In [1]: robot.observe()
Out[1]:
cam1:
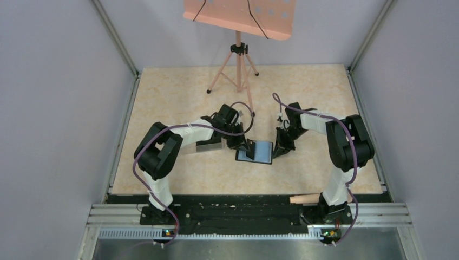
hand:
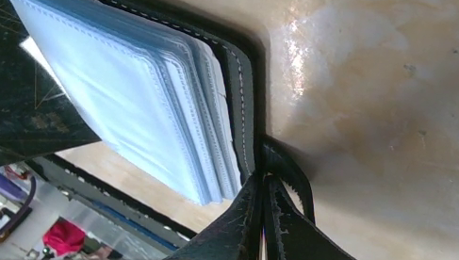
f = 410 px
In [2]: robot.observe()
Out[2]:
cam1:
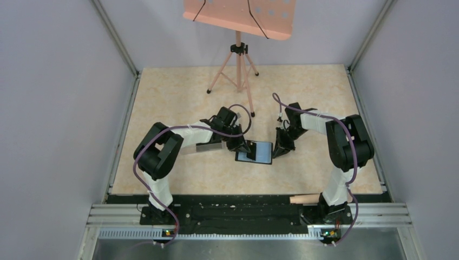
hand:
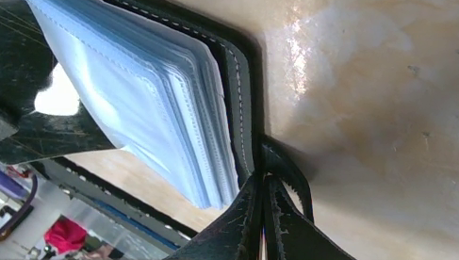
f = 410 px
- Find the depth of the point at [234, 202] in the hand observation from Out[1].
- 11.4 centimeters
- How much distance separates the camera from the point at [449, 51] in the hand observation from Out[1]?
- 6.4 centimeters
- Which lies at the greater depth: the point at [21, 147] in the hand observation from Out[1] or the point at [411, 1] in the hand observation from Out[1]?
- The point at [21, 147] in the hand observation from Out[1]
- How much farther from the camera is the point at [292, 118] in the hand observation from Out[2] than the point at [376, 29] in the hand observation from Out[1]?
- 3.9 centimeters
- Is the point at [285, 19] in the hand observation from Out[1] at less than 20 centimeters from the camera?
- Yep
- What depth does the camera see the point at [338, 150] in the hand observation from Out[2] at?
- 10.7 centimeters
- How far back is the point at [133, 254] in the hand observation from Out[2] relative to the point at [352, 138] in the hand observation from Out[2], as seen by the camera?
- 65.0 centimeters
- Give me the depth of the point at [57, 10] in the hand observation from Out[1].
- 10.8 centimeters
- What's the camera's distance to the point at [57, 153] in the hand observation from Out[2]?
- 19.6 centimeters
